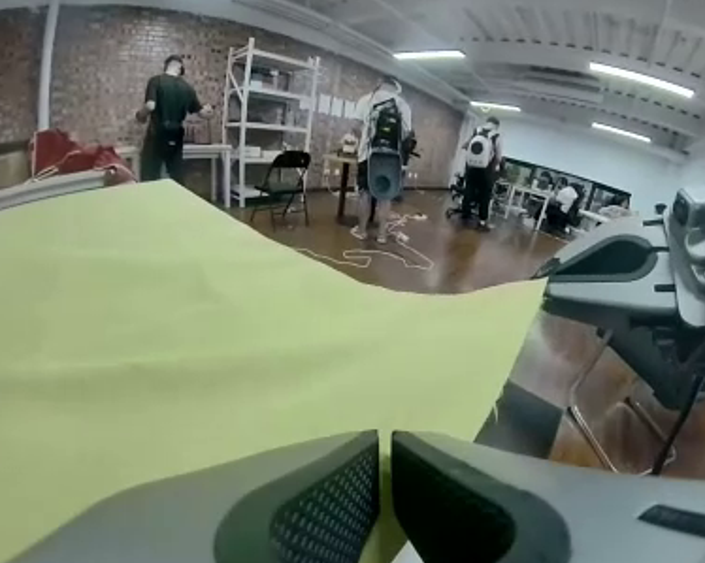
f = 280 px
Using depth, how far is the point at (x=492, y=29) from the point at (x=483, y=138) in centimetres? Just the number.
160
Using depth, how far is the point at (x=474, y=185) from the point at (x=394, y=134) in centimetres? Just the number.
214
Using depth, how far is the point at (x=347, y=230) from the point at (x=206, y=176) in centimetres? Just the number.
214
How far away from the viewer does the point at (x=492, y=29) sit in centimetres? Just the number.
283
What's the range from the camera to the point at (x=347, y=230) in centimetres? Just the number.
325
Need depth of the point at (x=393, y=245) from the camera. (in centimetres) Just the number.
297
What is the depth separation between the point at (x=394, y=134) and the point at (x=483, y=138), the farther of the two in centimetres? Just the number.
107
